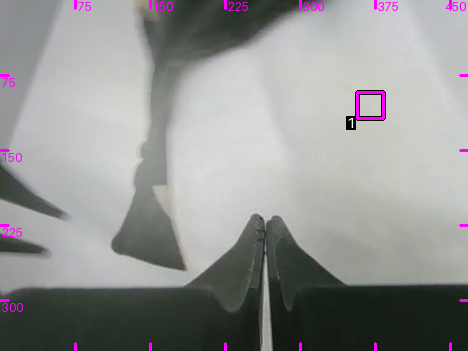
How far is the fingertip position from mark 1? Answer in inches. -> ~6.3 inches
